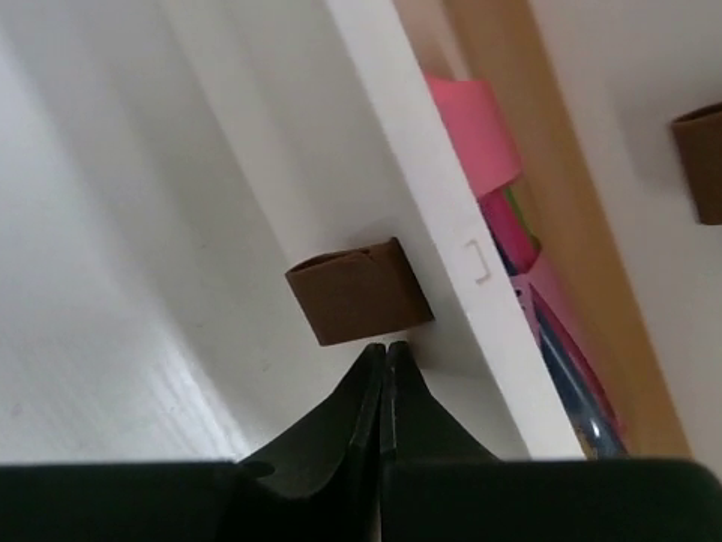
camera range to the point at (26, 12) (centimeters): 21.9
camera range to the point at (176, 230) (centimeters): 24.2
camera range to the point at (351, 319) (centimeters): 12.4
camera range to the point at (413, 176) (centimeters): 10.6
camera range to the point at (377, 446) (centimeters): 8.6
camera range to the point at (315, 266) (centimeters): 12.4
